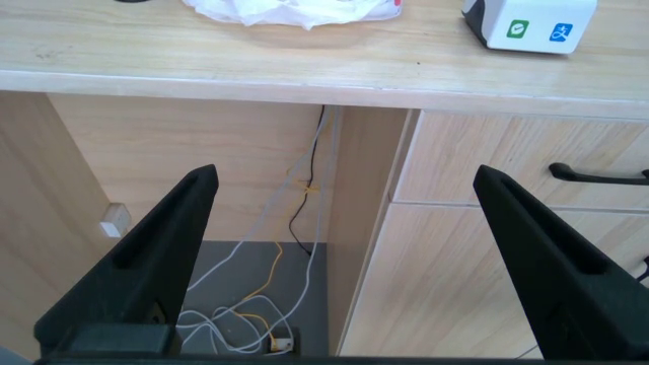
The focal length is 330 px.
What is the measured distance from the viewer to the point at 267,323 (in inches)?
41.54

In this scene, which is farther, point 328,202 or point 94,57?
point 328,202

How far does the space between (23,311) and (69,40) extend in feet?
2.507

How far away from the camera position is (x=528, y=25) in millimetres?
332

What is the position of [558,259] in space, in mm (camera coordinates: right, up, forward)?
(61, -17, 85)

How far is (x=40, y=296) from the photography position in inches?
31.60

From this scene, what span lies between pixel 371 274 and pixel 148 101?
680mm

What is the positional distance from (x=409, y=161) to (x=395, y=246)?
0.530 ft

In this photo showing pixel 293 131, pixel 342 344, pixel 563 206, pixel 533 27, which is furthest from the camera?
pixel 293 131

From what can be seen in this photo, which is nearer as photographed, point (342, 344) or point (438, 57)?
point (438, 57)

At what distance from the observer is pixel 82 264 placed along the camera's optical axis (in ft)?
3.066

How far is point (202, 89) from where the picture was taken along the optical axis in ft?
0.941

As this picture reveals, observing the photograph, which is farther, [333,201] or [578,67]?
[333,201]

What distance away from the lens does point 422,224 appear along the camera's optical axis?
0.449 meters

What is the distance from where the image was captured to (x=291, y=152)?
36.46 inches

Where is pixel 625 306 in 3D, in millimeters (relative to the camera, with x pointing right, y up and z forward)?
(66, -25, 72)

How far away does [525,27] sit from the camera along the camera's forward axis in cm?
33.3

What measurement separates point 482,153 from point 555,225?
28.7cm

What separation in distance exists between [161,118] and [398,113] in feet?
2.292

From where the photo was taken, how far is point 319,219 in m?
1.142

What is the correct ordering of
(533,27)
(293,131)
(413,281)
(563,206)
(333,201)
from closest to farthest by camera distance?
(533,27) → (563,206) → (413,281) → (293,131) → (333,201)

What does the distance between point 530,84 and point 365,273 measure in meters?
0.341

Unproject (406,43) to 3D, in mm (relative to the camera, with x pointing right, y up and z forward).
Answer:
(88, 155, 341)
